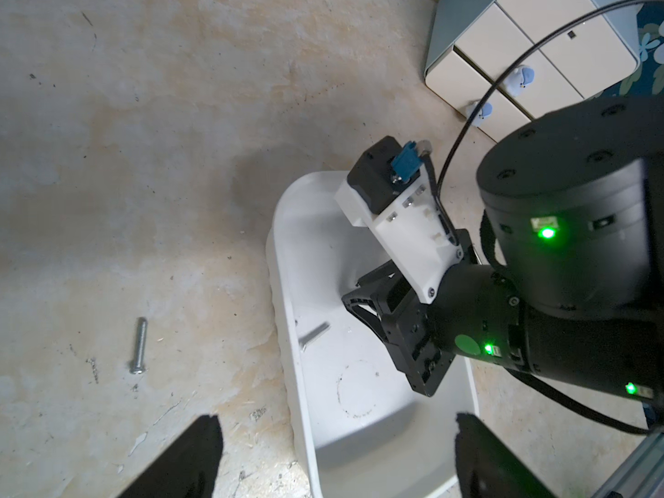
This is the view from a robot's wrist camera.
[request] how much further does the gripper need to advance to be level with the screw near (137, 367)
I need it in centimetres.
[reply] Looks like 9.1 cm.
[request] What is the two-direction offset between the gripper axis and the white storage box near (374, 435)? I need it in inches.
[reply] You'd move 1.0 in to the right and 7.0 in down.
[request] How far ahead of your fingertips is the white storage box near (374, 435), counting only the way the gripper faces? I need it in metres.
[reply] About 0.118 m along the axis.
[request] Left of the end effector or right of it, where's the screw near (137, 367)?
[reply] It's left for the screw near (137, 367).
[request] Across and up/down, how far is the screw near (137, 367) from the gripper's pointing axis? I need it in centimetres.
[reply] To center the screw near (137, 367) on the tool axis, the gripper moves 14.3 cm to the left and 7.0 cm down.
